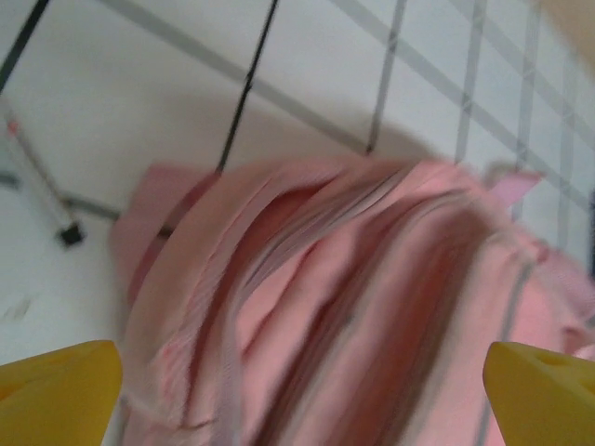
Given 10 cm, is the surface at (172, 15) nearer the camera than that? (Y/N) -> N
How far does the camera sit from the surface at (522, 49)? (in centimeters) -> 41.2
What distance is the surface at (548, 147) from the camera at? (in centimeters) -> 42.4
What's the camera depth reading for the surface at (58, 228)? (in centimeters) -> 15.9
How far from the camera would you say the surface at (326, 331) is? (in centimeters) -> 17.0
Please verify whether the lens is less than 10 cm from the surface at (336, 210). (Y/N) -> N
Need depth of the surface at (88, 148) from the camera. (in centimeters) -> 16.8
